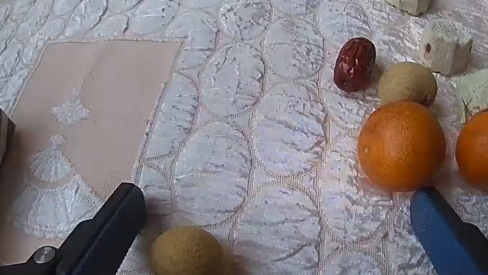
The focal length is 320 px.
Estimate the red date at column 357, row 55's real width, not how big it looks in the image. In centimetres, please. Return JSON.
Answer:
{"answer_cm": 1.6}
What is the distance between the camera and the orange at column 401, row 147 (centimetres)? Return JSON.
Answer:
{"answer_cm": 9.8}
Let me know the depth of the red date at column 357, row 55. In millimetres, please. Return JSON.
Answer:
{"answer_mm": 134}
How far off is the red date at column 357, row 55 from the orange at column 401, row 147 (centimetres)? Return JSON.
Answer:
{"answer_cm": 5.0}
